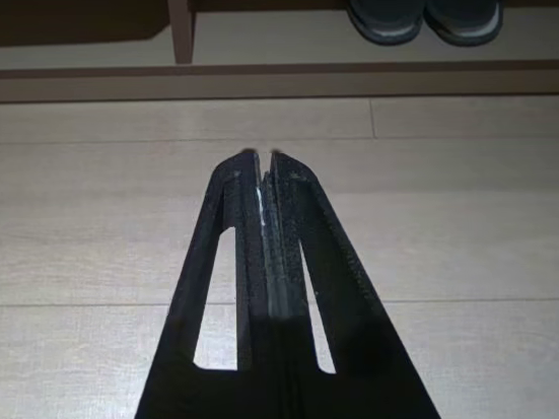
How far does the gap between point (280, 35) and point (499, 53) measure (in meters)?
0.24

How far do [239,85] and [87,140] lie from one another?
19.1 cm

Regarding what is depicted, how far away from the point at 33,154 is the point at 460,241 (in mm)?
496

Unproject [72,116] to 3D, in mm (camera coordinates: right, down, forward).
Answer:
(-251, -113, 777)

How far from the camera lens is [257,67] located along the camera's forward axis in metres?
0.74

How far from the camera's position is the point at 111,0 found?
2.477ft

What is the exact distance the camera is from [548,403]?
699 mm

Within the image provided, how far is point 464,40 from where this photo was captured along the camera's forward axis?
75.7cm

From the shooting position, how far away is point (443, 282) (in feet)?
2.42

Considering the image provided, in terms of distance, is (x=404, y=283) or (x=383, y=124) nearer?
(x=404, y=283)

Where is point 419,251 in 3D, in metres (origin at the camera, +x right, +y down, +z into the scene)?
(0.150, 0.045, 0.750)

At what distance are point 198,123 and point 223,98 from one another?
0.145 feet

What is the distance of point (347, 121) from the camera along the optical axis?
2.633 feet

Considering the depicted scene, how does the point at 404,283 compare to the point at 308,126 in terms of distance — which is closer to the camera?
the point at 404,283

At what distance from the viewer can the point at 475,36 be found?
2.469 ft

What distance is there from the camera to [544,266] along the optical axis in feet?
2.48

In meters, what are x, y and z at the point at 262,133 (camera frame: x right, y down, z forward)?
(-0.023, -0.090, 0.789)

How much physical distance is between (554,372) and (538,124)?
0.949ft

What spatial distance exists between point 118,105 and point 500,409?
53.5cm

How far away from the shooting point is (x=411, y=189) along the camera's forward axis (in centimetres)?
77.7
